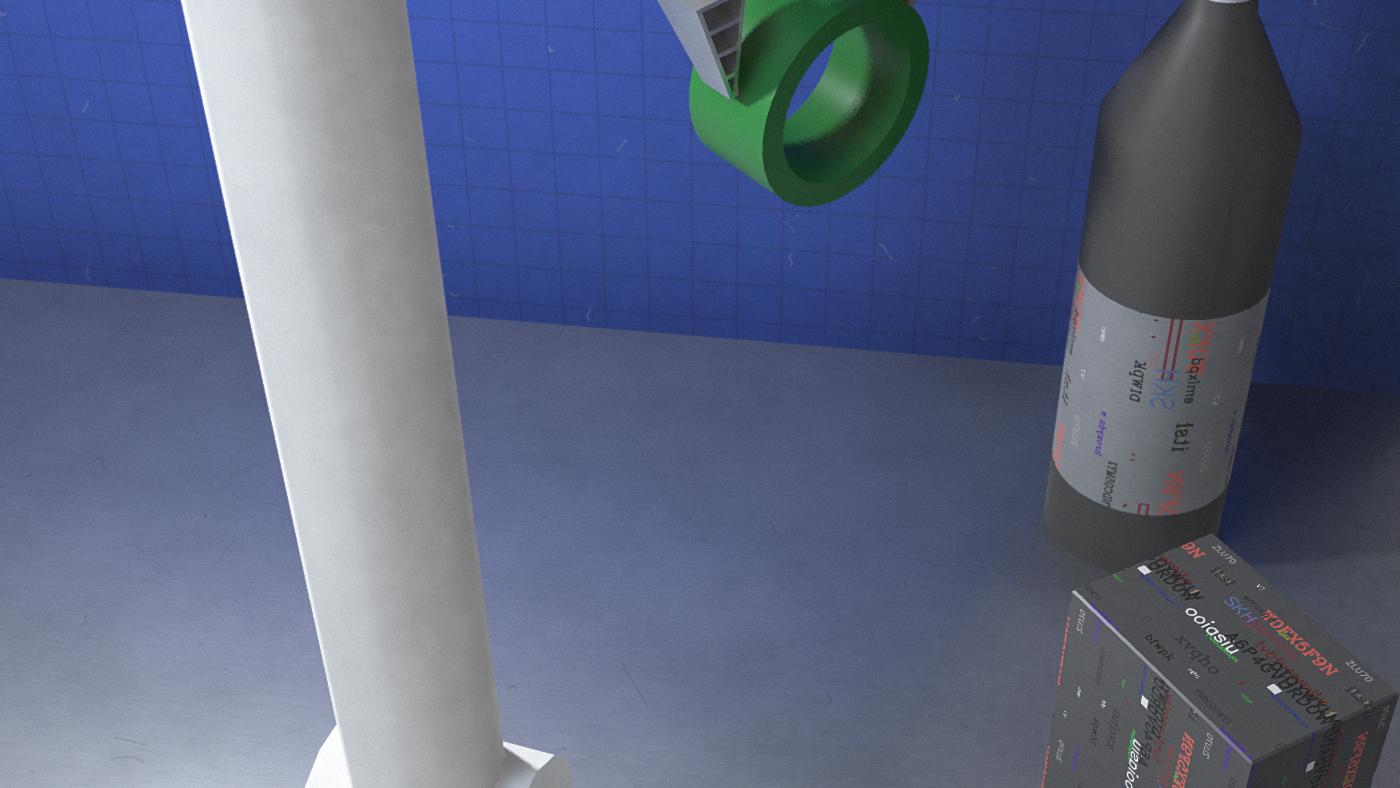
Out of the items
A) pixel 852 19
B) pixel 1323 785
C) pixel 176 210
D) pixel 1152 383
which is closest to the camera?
pixel 1323 785

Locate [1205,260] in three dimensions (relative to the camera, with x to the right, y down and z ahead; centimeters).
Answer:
(22.1, -5.8, 82.6)

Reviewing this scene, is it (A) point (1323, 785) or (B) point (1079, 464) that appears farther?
(B) point (1079, 464)

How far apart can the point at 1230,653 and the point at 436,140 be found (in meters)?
0.623

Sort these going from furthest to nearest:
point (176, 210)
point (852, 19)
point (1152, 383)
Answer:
point (176, 210) > point (1152, 383) > point (852, 19)

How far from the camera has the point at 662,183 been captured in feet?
3.636

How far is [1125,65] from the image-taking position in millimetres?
1020

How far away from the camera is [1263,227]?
825 mm

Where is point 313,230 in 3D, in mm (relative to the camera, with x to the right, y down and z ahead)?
(-83, -35, 405)

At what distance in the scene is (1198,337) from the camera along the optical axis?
2.792ft

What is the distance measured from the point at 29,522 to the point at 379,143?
0.651 metres

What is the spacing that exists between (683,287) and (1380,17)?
0.422m

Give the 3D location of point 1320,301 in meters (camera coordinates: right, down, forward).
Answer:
(0.358, -0.053, 1.090)

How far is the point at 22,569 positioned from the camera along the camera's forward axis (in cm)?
94.7

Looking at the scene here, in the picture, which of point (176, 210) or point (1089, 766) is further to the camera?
point (176, 210)

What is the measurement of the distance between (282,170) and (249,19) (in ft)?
0.115

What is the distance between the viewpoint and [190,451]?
3.352 ft

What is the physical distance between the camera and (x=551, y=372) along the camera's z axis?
107.8 centimetres

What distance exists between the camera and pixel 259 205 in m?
0.404

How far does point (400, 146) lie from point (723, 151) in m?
0.432

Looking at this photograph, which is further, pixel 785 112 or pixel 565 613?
pixel 565 613

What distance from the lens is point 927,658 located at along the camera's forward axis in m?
0.894

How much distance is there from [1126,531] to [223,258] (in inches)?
23.39
